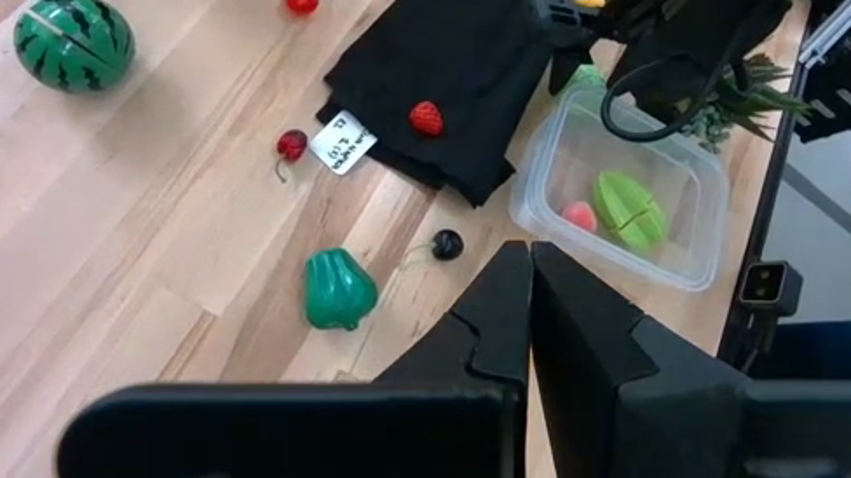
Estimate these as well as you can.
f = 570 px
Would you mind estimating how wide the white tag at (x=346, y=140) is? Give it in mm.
41 millimetres
